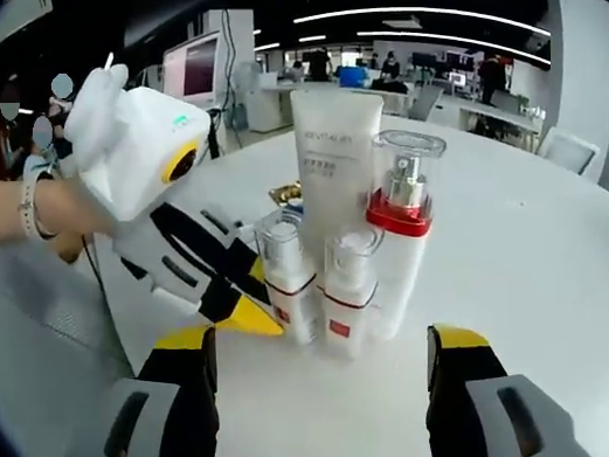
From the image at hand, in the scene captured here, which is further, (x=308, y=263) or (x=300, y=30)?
(x=300, y=30)

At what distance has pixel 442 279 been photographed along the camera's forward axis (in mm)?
242

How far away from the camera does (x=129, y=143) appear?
0.09 metres

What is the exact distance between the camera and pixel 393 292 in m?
0.15

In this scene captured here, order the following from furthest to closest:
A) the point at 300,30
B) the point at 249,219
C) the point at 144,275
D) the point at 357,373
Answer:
the point at 300,30 → the point at 249,219 → the point at 357,373 → the point at 144,275

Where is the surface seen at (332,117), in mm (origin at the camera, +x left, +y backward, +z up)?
(-16, -133, 65)

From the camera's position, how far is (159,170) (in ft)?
0.34

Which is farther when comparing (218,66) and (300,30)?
(300,30)

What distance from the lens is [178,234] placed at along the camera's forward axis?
16.2 cm

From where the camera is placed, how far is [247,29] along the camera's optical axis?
3.20 meters

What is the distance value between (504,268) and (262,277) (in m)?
0.29

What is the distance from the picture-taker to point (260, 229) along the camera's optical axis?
13.9cm

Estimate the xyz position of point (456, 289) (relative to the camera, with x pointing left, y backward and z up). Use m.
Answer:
(-0.164, -0.228, -0.068)

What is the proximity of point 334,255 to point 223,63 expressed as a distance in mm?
693

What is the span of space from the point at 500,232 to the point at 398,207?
0.30 m

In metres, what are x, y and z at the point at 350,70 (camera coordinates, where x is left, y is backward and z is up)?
(-0.482, -2.324, 1.759)

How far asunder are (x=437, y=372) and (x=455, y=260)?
23.3 centimetres

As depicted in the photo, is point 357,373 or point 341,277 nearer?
point 341,277

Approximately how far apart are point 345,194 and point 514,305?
0.775ft

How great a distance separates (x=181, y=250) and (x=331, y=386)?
0.15m

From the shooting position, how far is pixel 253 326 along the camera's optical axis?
0.16m

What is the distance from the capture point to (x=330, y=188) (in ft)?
0.51

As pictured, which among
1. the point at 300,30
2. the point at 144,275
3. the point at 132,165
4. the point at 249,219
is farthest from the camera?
the point at 300,30
